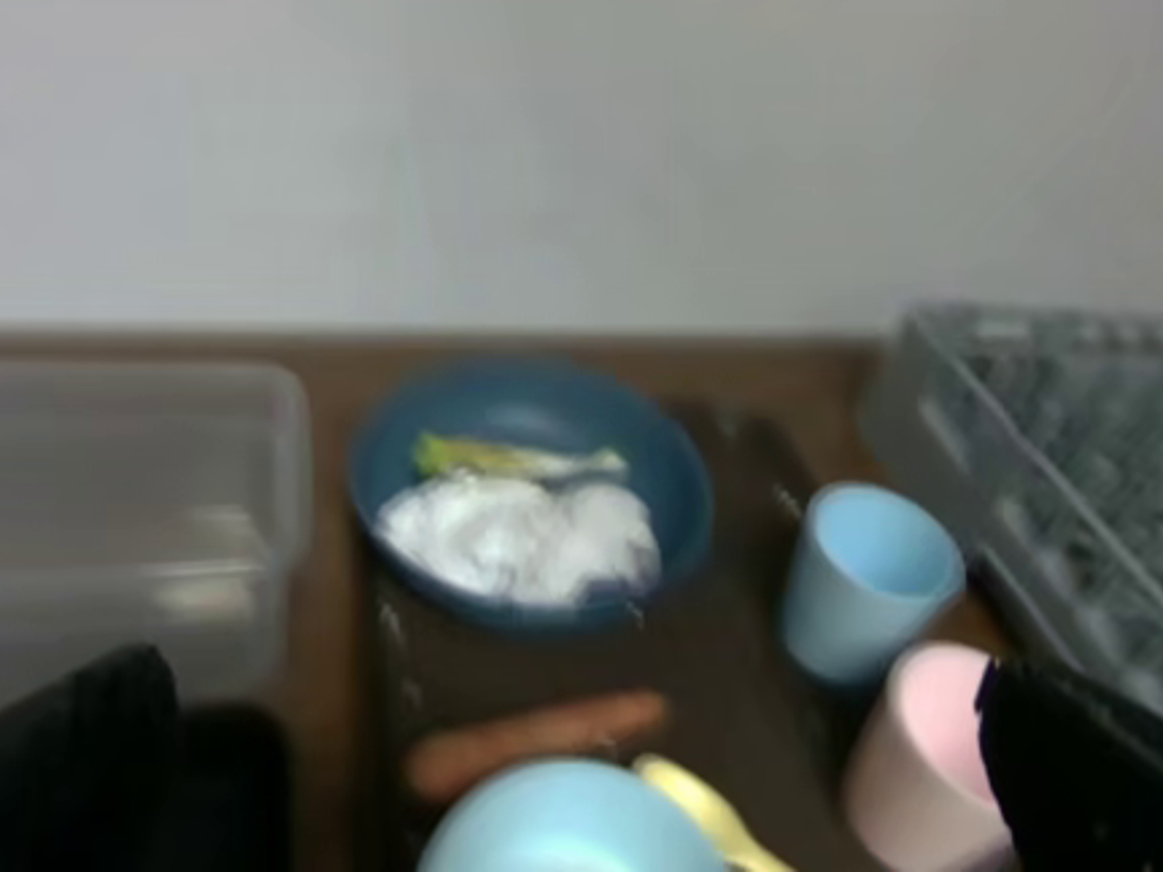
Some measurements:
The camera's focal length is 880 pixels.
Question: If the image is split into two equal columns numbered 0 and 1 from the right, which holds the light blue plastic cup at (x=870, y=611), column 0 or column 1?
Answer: column 0

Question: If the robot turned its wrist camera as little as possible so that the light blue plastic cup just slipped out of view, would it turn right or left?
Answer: left

